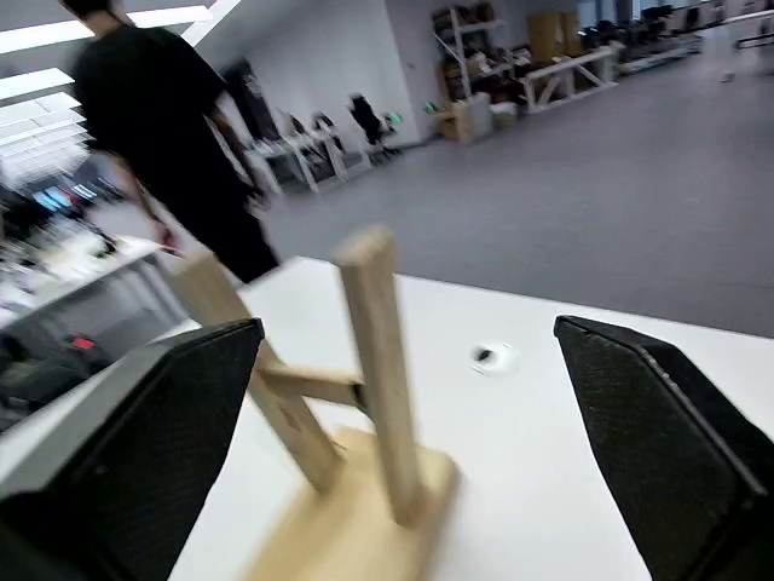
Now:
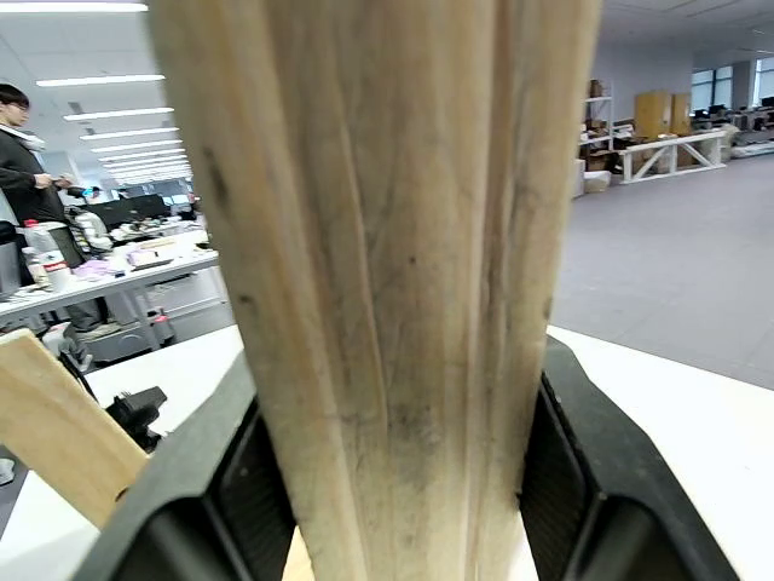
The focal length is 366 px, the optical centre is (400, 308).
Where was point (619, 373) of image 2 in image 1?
[516, 319]
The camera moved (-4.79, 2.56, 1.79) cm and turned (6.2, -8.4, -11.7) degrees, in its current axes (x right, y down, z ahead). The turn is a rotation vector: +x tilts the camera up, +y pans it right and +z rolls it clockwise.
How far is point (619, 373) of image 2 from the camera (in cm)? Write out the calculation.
Same point in image 1: (516, 319)
Lens distortion: small
Without the rotation = (516, 319) rotated by (-6.2, 8.4, 11.7) degrees = (571, 391)
Shift in x = 571 - 619 = -48 px
Pixels from centre = 571 - 400 = 171 px
Depth = (focal length * move right - pixels from centre * move ahead) / shift = (366 * (-4.79) - 171 * 1.79) / (-48) = (-1753.14 - 306.09) / (-48) = -2059.23 / (-48) = 42.9 cm
